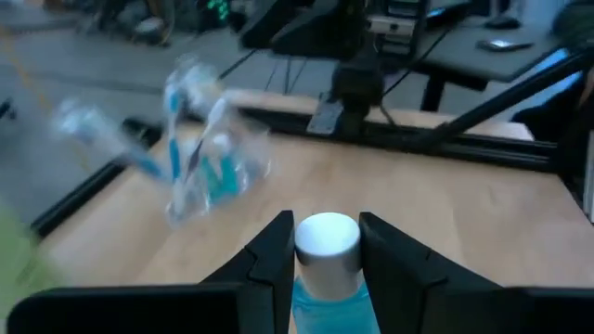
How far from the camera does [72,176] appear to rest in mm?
1778

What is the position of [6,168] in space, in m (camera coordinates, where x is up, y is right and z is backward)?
(0.009, -1.812, -1.839)

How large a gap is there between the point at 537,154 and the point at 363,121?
1.021ft

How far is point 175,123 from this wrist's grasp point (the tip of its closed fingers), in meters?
0.300

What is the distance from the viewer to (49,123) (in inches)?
89.28

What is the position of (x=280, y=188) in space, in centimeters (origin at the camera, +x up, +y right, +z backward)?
(-3.0, -2.9, -47.4)

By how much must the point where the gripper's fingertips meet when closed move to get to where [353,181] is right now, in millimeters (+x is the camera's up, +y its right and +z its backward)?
(0, 77, -379)

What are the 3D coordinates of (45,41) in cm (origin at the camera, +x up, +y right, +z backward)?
(166.7, -329.5, -385.2)

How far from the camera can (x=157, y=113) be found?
2399mm

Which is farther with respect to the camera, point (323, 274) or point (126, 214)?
point (126, 214)

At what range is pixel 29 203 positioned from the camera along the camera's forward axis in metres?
1.602

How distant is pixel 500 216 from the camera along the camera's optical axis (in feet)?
1.399

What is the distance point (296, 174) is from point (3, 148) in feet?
8.174

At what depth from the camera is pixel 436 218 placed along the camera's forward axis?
0.424 m

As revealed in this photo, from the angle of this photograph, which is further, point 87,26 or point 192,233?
point 87,26

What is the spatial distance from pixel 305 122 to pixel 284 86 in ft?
7.783

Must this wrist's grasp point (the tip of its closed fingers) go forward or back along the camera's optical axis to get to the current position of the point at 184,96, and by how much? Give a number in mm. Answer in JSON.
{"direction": "forward", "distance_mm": 237}

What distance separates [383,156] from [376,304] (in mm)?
476

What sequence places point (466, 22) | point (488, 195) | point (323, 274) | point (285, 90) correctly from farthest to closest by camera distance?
point (285, 90) > point (466, 22) > point (488, 195) > point (323, 274)

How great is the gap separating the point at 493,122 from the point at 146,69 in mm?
3399

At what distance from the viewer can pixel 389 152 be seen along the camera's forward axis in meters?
0.552

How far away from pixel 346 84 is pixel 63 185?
1892mm

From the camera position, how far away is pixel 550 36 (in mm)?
900

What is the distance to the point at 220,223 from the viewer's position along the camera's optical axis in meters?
0.417

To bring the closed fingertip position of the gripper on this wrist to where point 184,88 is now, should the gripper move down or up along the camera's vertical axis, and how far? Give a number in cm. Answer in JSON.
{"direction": "up", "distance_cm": 11.3}

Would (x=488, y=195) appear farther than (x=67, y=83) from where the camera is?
No

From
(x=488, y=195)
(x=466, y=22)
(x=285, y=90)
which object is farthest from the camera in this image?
(x=285, y=90)
